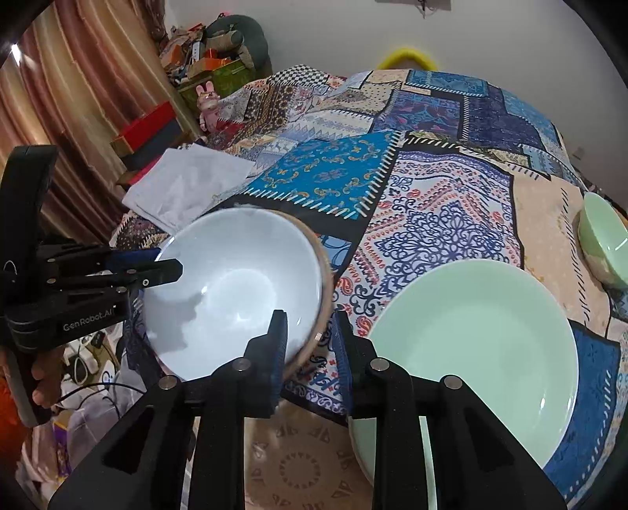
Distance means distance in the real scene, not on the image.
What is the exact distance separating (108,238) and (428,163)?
1779 mm

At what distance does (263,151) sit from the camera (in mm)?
512

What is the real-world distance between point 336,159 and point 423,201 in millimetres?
132

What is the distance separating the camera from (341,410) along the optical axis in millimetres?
146

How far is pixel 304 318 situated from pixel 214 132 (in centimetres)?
94.5

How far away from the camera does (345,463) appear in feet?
0.392

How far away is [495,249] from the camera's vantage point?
0.563ft

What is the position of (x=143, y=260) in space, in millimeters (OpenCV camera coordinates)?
(-141, 0, 176)

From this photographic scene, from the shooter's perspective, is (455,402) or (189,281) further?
(189,281)

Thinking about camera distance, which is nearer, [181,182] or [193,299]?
[193,299]

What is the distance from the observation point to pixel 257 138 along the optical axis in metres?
0.706

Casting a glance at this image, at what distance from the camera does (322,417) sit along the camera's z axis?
145 millimetres

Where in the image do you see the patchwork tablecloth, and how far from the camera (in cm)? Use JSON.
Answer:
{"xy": [432, 220], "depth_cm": 21.5}

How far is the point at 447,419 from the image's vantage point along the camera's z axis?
5.1cm

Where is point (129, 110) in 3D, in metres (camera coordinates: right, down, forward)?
(-1.133, -0.957, 1.008)

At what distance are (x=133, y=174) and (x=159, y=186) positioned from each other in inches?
12.55

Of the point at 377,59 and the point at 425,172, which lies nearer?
the point at 425,172

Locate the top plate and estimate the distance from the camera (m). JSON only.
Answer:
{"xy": [479, 337], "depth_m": 0.140}

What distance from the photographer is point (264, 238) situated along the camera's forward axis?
7.59 inches
